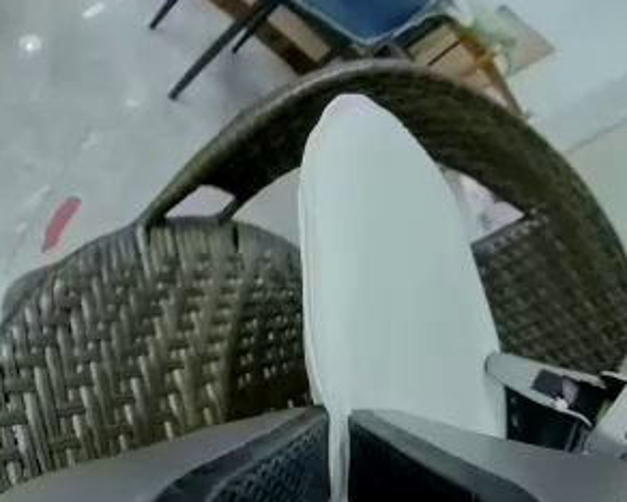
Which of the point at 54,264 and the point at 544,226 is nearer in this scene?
the point at 54,264

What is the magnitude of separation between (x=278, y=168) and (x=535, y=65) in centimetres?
143.7

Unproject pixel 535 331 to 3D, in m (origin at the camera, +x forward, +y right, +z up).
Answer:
(0.313, 0.248, -0.092)

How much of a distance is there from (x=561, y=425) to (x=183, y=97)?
1007 mm

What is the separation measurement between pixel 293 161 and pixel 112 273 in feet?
0.51

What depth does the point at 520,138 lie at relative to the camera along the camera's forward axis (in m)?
0.27

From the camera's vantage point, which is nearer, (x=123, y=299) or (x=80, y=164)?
(x=123, y=299)

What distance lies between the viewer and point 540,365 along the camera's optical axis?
0.23 metres

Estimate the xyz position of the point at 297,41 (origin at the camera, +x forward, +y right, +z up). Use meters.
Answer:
(1.285, -0.079, 0.927)

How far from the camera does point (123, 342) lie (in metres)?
0.18

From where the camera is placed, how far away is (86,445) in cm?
13.8

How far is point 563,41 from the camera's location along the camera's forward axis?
0.99 metres

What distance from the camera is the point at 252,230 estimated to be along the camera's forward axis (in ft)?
0.97

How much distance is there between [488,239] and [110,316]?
356mm

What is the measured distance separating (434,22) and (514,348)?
3.258 ft

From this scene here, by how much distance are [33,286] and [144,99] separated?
2.426ft

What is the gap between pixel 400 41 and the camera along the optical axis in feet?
3.83

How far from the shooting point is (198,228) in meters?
0.25

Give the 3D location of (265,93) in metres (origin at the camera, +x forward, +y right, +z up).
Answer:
(1.107, -0.180, 0.576)

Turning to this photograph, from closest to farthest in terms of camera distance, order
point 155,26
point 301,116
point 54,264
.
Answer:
point 54,264 < point 301,116 < point 155,26

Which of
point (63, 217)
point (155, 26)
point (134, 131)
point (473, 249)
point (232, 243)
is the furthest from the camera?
point (155, 26)

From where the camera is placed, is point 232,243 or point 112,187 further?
point 112,187

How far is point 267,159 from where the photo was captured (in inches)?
9.37
